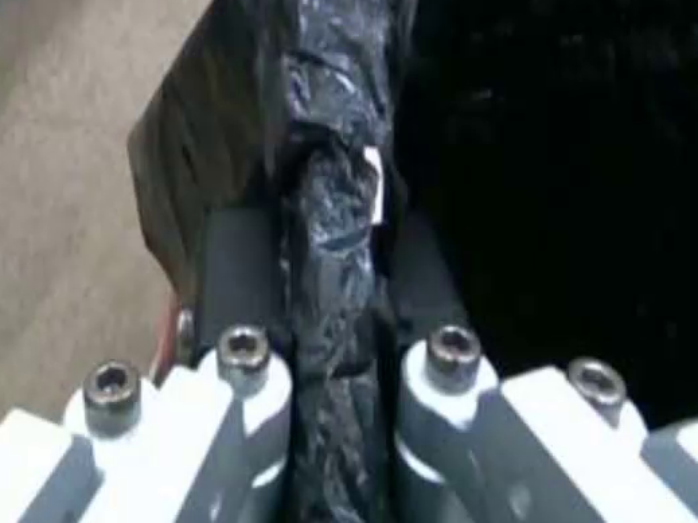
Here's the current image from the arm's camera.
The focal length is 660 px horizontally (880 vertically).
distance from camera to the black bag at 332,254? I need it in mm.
98 mm
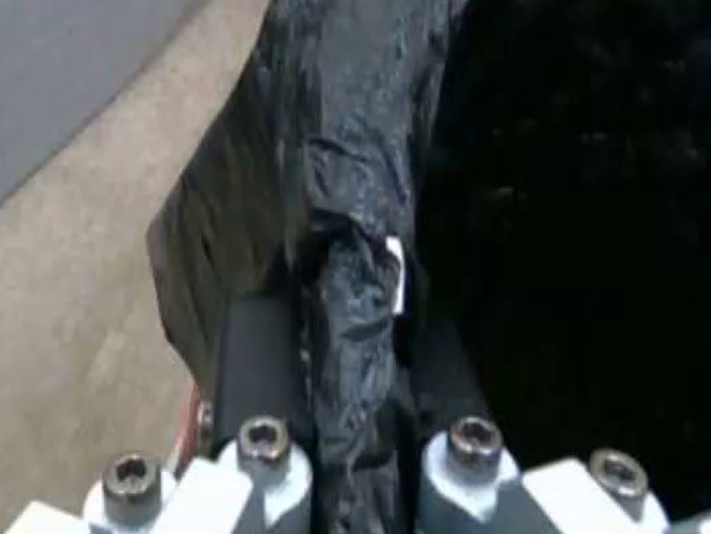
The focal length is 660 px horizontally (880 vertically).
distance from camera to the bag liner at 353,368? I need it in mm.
99 mm
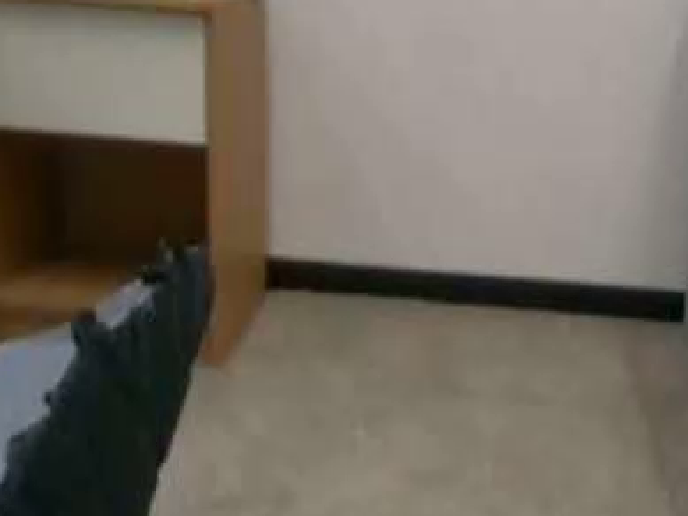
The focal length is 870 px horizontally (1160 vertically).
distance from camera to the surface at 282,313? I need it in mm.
1610 mm
